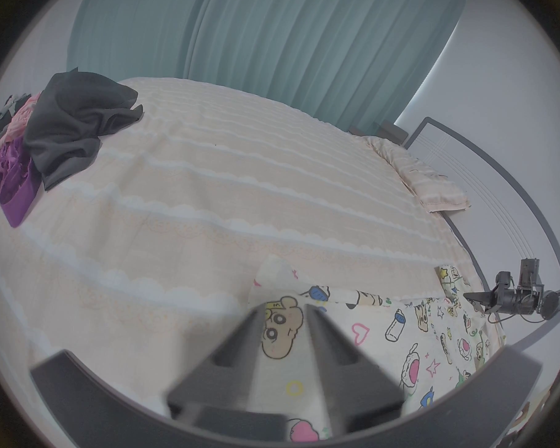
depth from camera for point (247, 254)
approximately 13.9 cm

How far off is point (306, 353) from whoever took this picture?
approximately 9.7 cm

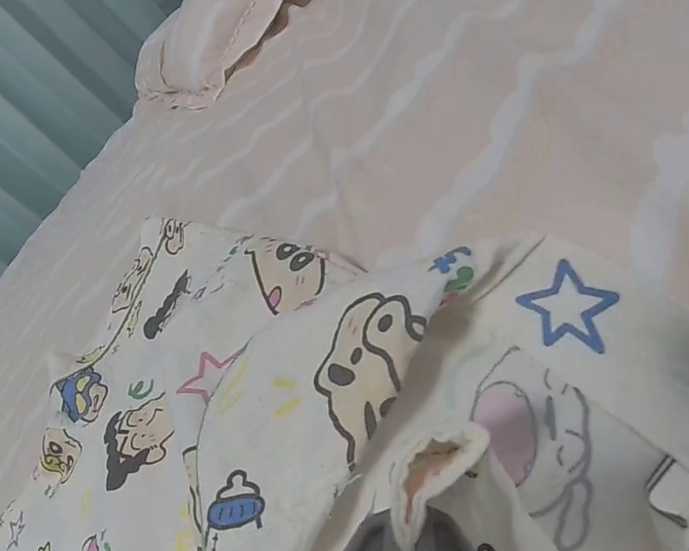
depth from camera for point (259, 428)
approximately 13.1 cm

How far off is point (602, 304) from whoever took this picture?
approximately 10.1 cm

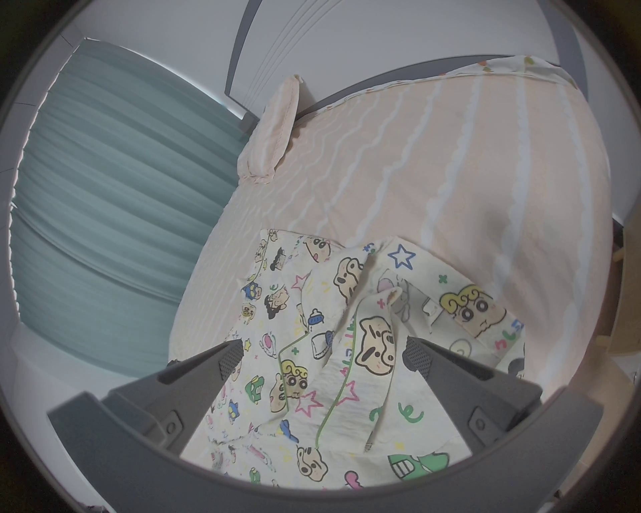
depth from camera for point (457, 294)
approximately 11.0 cm

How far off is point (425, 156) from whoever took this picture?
approximately 18.0 cm

